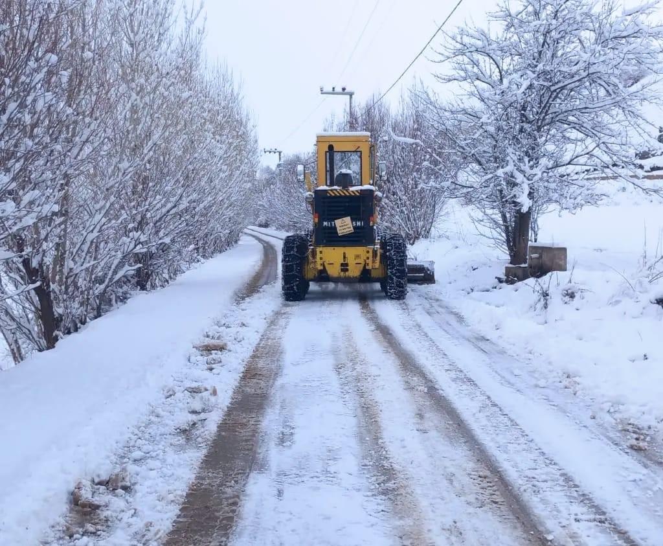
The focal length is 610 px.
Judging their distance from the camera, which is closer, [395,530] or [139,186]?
[395,530]

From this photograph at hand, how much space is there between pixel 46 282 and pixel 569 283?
7.77 m

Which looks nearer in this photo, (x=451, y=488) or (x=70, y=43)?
(x=451, y=488)

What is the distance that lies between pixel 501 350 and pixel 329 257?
4.92m

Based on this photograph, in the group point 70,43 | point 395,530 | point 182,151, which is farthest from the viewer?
point 182,151

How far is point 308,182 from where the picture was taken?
40.8 feet

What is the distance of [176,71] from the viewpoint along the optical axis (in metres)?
13.8

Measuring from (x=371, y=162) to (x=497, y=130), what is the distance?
101 inches

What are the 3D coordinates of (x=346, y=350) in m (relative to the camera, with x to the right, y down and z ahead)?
(0.19, 0.98, 7.67)

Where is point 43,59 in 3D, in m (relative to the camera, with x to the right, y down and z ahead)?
(-2.71, -2.01, 5.73)

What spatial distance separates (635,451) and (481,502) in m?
1.52

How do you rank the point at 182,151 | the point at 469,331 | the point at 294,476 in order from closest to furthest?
1. the point at 294,476
2. the point at 469,331
3. the point at 182,151

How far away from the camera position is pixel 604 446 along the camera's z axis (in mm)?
4547

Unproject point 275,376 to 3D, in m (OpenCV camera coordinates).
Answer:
(-0.60, 1.11, 6.53)

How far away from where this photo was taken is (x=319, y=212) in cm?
1198

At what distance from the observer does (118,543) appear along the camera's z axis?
329 centimetres

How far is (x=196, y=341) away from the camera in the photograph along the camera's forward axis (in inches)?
309

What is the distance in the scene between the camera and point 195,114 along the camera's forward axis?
15523 mm

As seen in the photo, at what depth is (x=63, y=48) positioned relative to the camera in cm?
672

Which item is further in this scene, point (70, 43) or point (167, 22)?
point (167, 22)

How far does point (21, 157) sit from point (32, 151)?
157mm

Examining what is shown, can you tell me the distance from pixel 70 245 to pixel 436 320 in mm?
5667

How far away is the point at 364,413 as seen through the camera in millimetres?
5297
